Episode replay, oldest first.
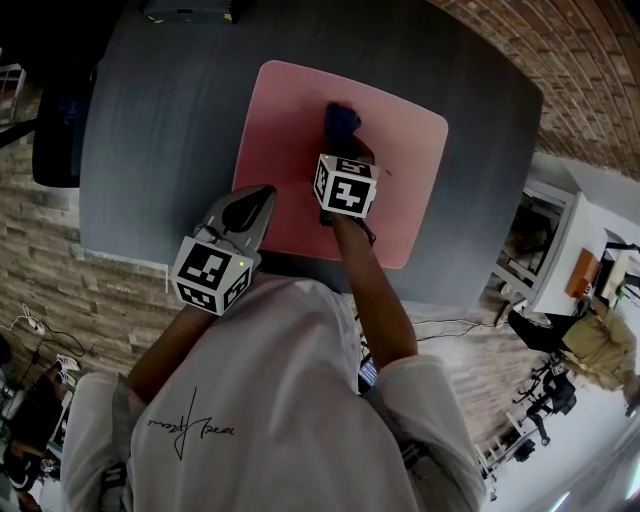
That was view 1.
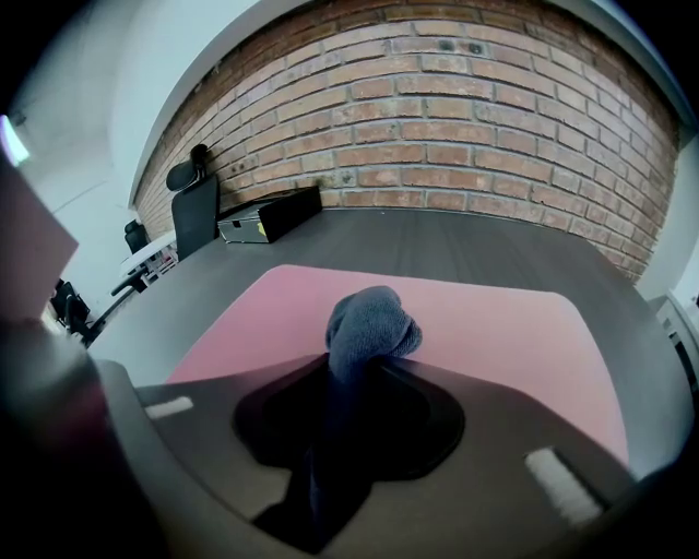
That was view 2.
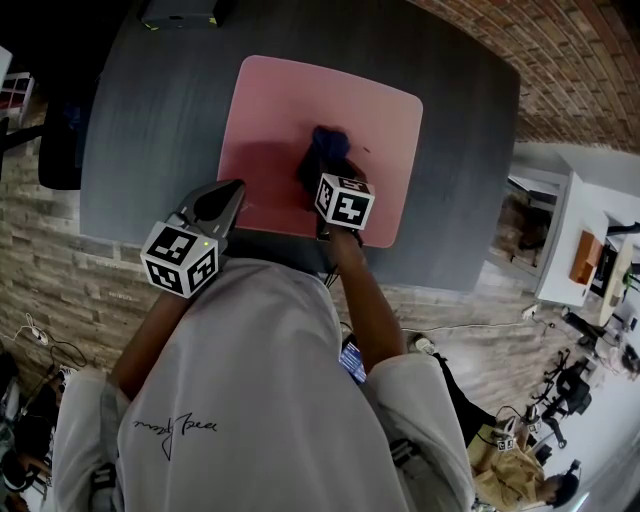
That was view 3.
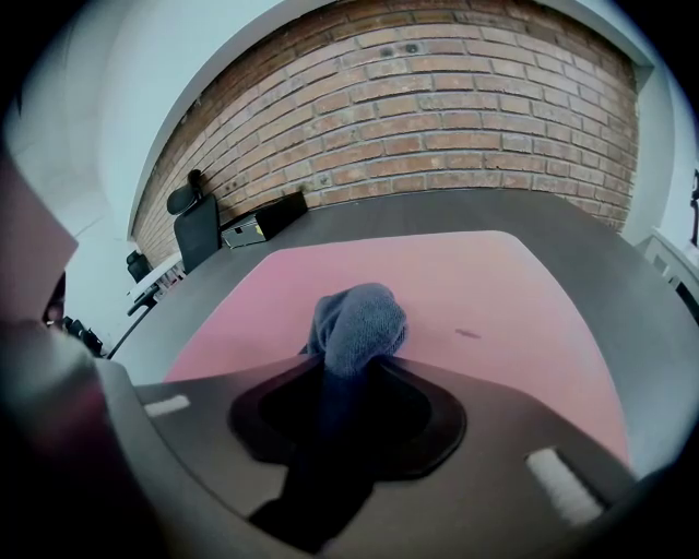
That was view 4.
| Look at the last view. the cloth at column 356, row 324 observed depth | 0.094 meters |
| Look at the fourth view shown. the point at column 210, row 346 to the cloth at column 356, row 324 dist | 0.193 meters |
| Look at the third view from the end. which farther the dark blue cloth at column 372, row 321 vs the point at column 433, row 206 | the point at column 433, row 206 |
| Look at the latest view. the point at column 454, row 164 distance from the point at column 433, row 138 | 0.098 meters |
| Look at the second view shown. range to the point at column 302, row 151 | 0.431 meters |
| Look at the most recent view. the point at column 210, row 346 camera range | 0.156 meters |
